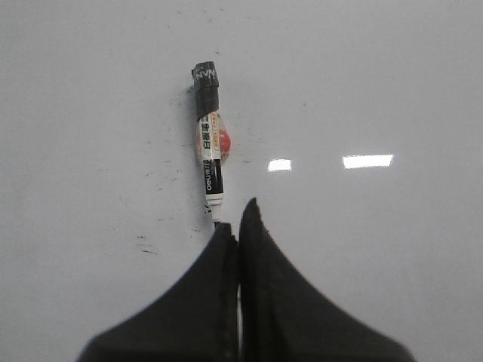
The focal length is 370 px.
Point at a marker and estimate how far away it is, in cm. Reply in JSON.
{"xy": [213, 141], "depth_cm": 30.0}
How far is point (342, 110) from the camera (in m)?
0.338
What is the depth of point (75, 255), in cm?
33.6
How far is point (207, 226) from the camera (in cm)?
33.3
